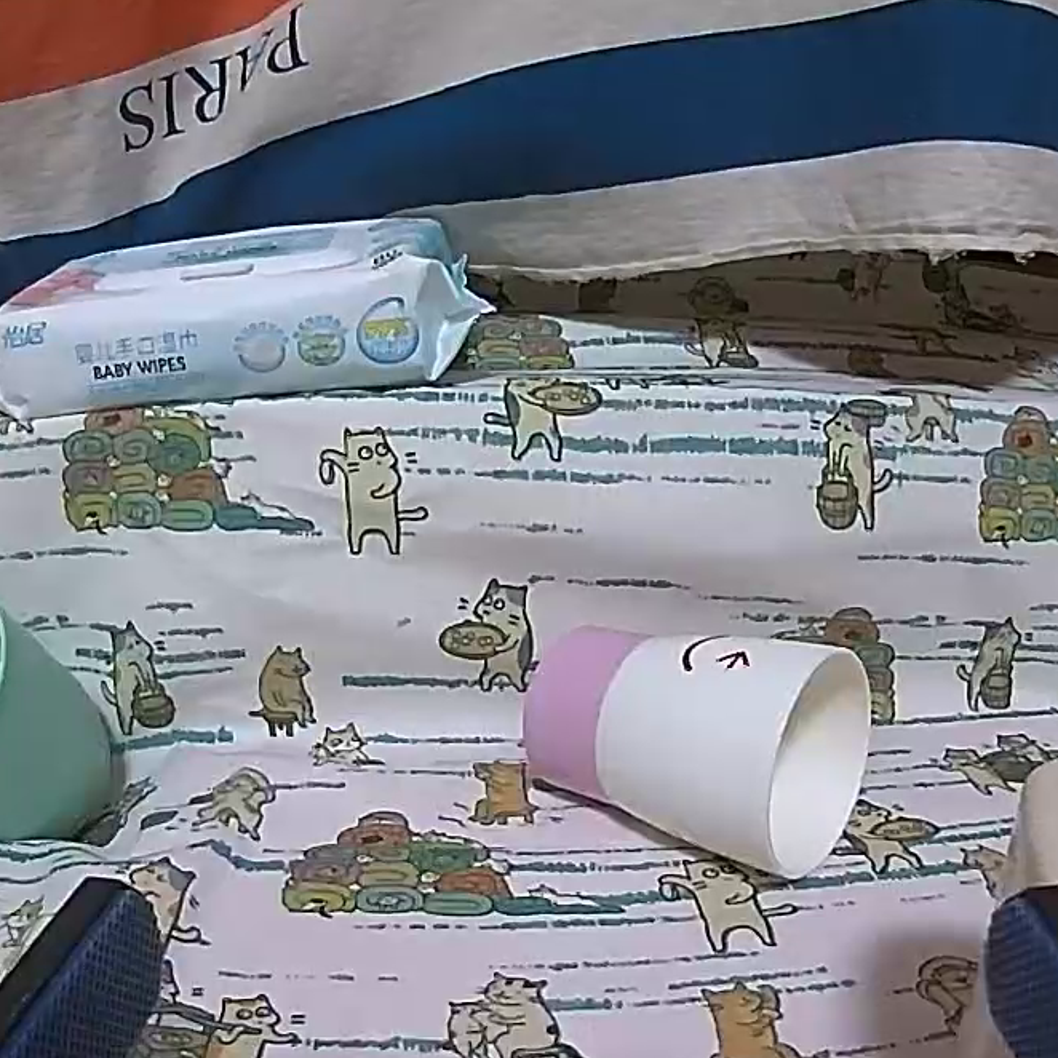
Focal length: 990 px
Operator: Claim one: the mug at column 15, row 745 sits left of the pink-bottomed cup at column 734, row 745. Claim two: the mug sits right of the pink-bottomed cup. Which claim is true, the second claim or the first claim? Return JSON.
Robot: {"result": "the first claim"}
Operator: Suppose the pink-bottomed cup and the mug trade spots. Would the pink-bottomed cup then be the one farther right in the image? Return JSON.
Robot: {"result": "no"}
